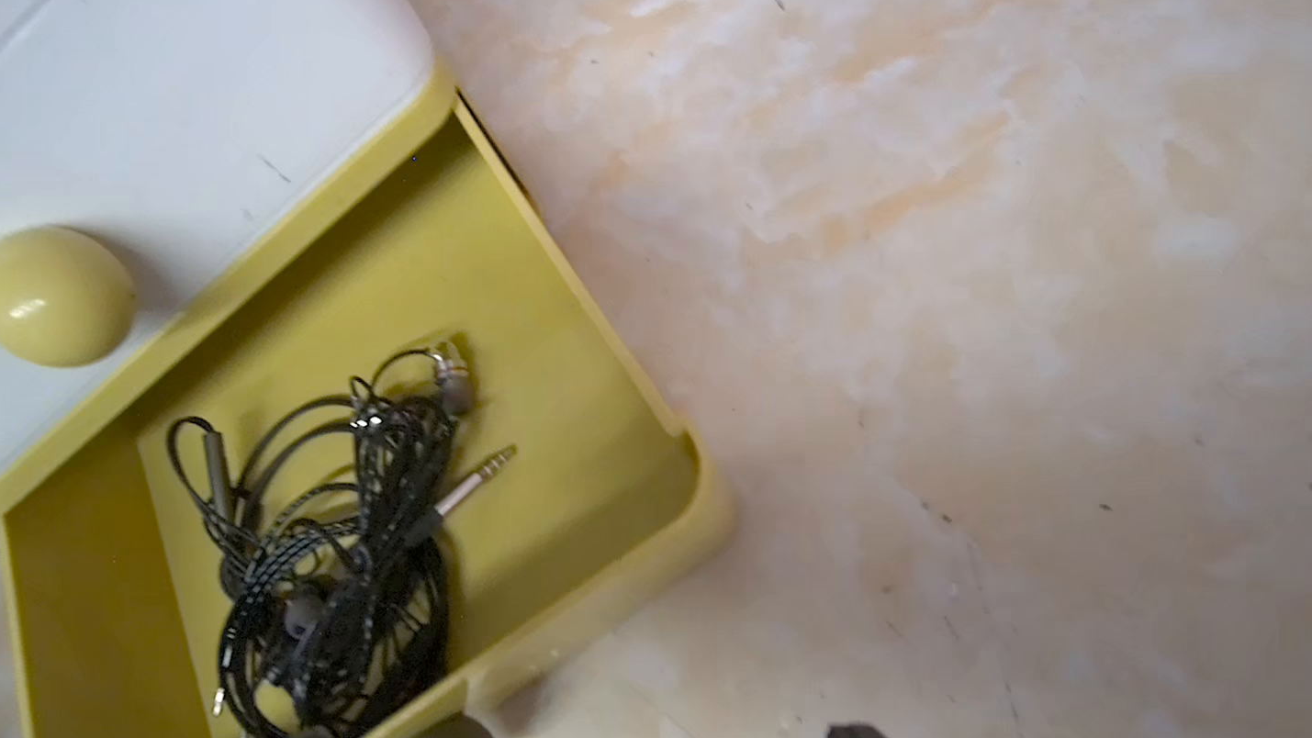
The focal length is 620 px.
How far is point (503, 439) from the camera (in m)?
0.208
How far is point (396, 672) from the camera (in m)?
0.186
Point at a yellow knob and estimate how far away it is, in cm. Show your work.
Pixel: (52, 290)
Edges: (31, 360), (75, 231)
Size in pixels = sqrt((75 - 31)^2 + (360 - 231)^2) = 136 px
Actual size ≈ 2.9 cm
Distance from the camera = focal length * actual size / size in pixels = 620 * 2.9 / 136 = 13.2 cm
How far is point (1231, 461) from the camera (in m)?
0.144
